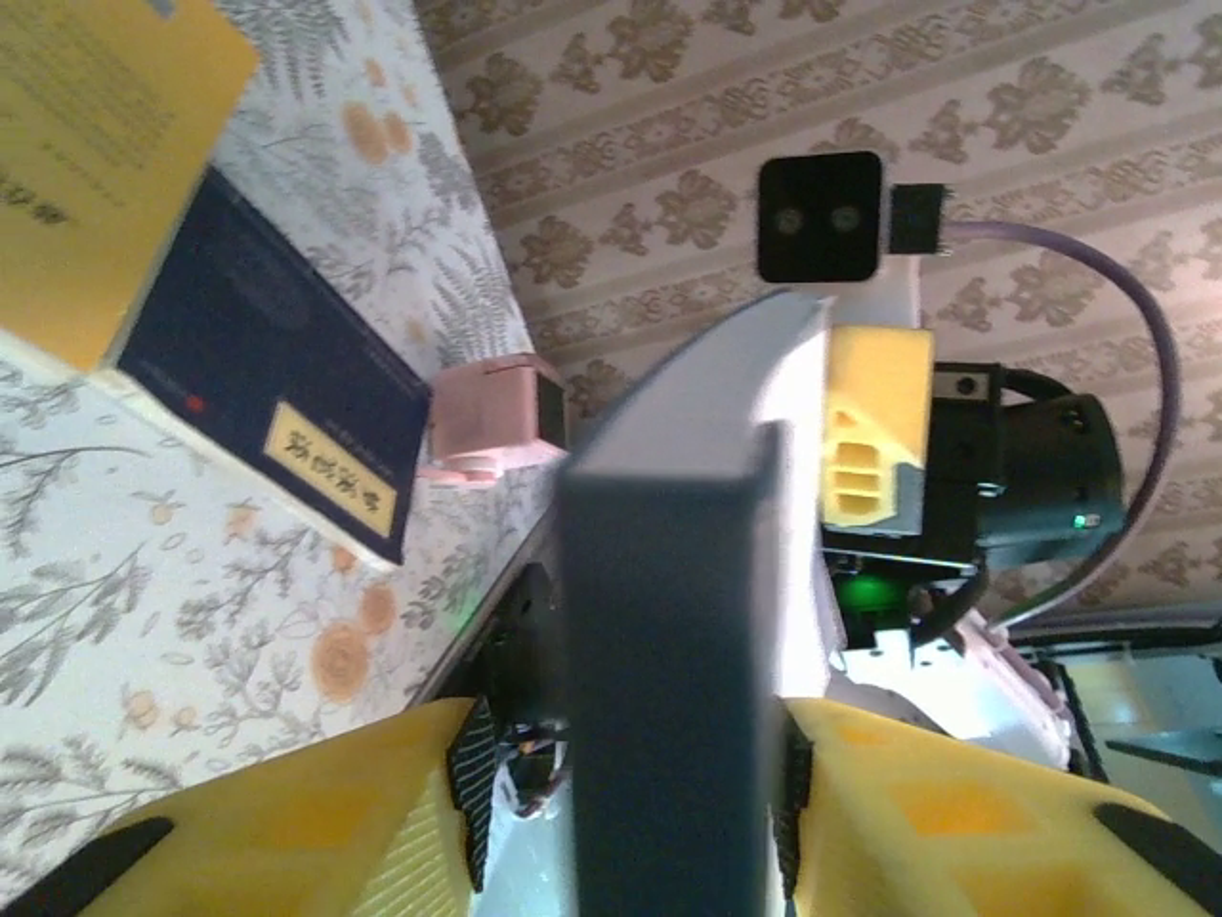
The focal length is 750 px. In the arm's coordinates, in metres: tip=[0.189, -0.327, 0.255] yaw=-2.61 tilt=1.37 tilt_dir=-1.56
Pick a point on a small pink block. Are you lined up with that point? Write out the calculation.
Small pink block: at (493, 411)
Spot straight below the gripper: left of the image
Error right in the image ≈ 0.223 m
Error up in the image ≈ 0.253 m
Image right, in the arm's axes = (cos(yaw), sin(yaw)) = (cos(-2.61), sin(-2.61)) = (-0.862, -0.507)
Image up, in the arm's axes = (-sin(yaw), cos(yaw)) = (0.507, -0.862)
Move = error right × image right + error up × image up = 0.223 × (-0.862, -0.507) + 0.253 × (0.507, -0.862) = (-0.064, -0.331) m
New position = tip + move = (0.189, -0.327) + (-0.064, -0.331) = (0.125, -0.658) m
Length of the move = √((-0.064)² + (-0.331)²) = 0.337 m
Lined up (within 0.02 m)? 0.337 ≥ 0.02, so no
